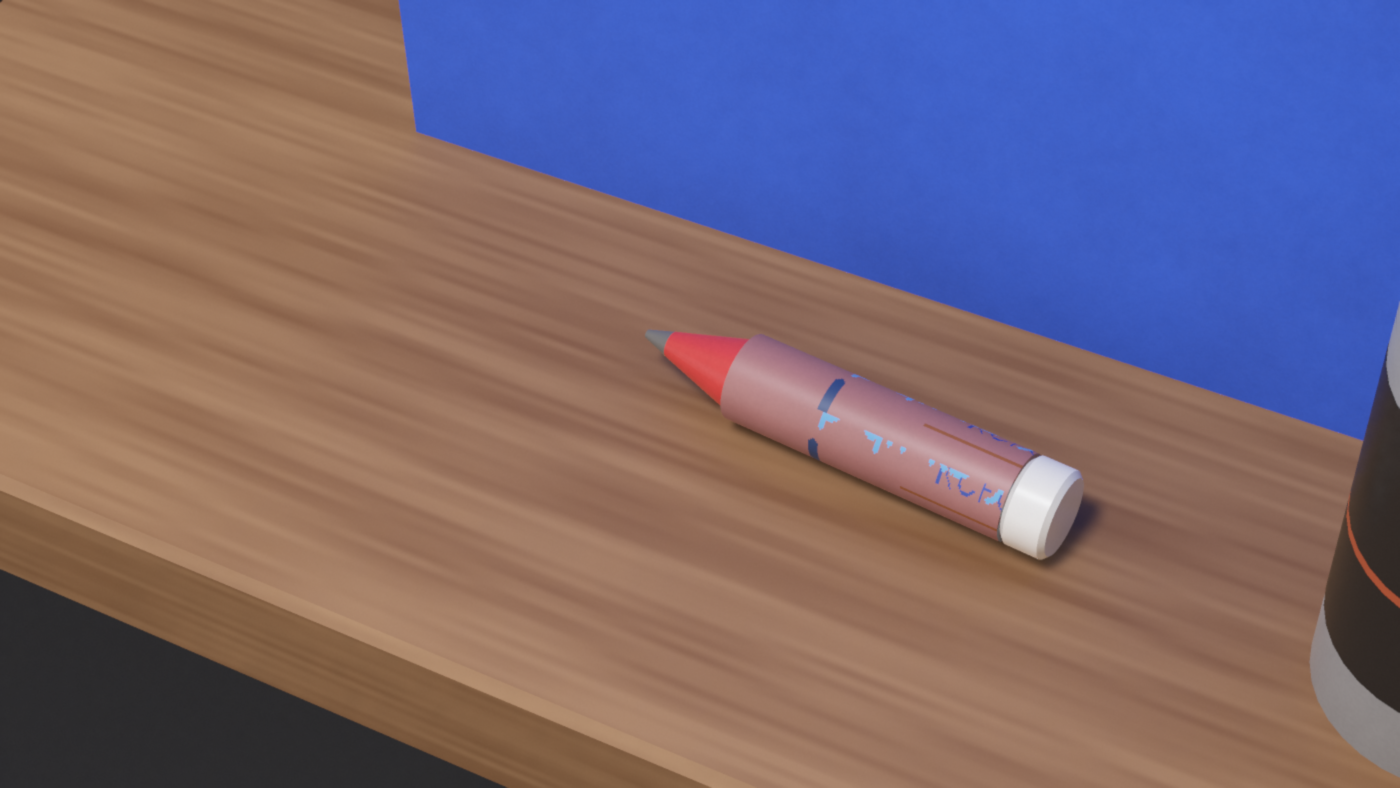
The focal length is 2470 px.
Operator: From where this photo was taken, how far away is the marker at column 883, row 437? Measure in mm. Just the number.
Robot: 427
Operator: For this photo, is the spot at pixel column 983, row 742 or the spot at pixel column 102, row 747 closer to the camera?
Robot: spot at pixel column 983, row 742
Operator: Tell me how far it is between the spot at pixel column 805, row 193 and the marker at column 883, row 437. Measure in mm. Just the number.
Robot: 62
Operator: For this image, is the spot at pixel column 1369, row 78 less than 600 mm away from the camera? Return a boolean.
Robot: True
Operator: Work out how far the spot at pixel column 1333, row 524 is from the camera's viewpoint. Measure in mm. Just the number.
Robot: 431
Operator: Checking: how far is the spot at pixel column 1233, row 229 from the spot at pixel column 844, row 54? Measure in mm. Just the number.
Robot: 75
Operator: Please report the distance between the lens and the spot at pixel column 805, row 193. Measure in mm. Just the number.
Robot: 468
